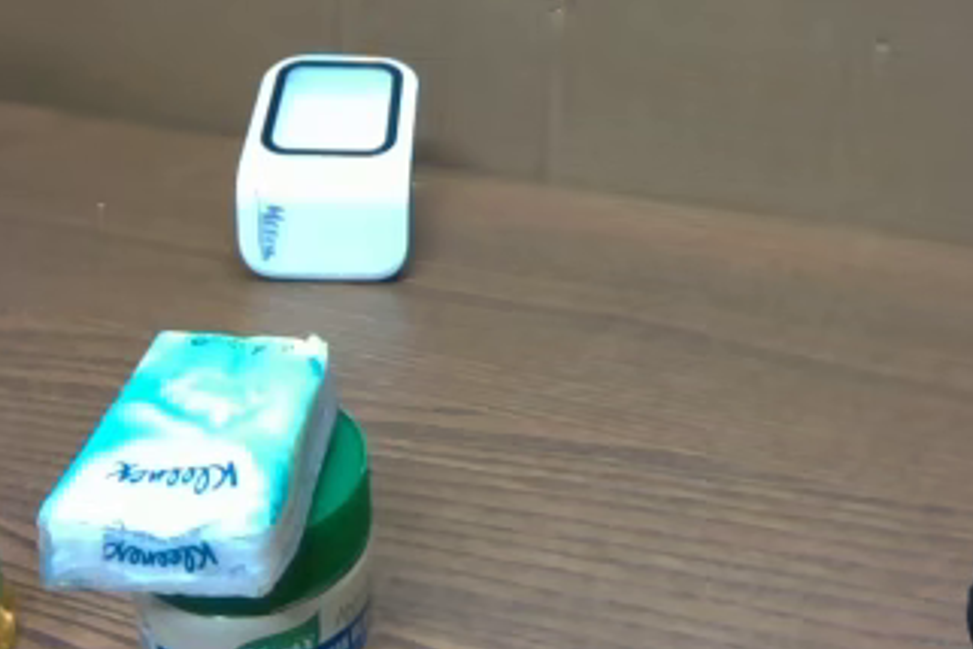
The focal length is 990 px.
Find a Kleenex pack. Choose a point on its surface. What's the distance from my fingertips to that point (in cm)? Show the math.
Where the fingertips would meet: at (501, 578), depth ≈ 9.5 cm
Kleenex pack: at (180, 504), depth ≈ 21.1 cm
Forward = object depth - fingertip depth = 21.1 - 9.5 = 11.6 cm
Right of the fingertips ≈ -6.9 cm
Down from the fingertips ≈ 2.7 cm
Distance = √(forward² + right² + down²) = √(11.6² + (-6.9)² + 2.7²) = 13.8 cm
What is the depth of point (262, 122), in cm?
53.4
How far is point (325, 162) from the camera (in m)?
0.513
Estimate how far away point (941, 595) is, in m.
0.338
